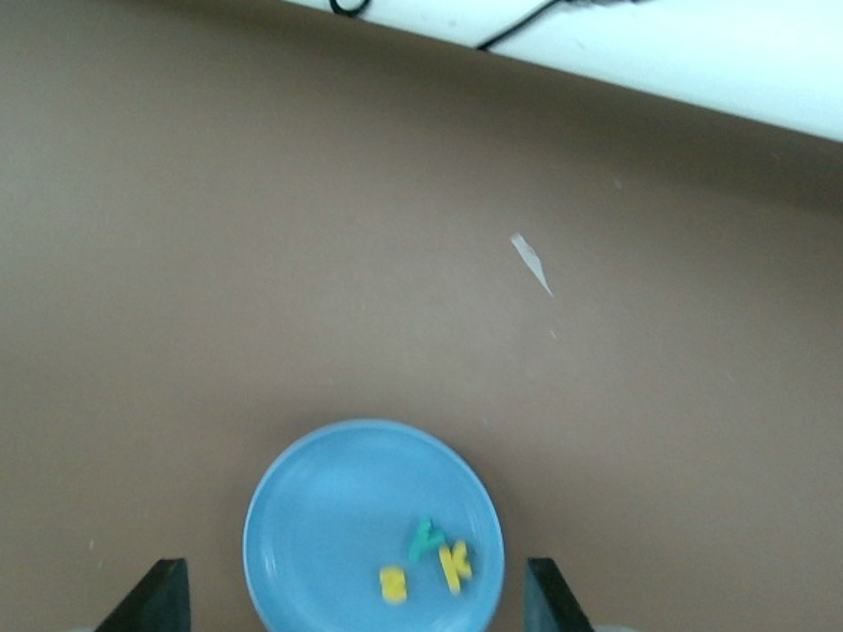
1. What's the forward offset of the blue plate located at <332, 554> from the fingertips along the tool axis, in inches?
10.7 in in the pointing direction.
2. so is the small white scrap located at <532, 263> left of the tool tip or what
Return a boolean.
False
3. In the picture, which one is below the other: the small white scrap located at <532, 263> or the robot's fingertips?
The robot's fingertips appear below the small white scrap located at <532, 263> in the picture.
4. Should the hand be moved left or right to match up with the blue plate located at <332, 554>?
Hmm, left.
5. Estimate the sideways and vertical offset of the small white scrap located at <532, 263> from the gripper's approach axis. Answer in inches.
The gripper should go 4.6 in right and 4.2 in up.
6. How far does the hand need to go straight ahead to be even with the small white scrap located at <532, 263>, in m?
0.291 m forward.
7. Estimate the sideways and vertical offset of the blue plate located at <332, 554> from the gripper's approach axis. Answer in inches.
The sideways and vertical offset from the gripper's axis to the blue plate located at <332, 554> is 1.5 in left and 4.7 in down.
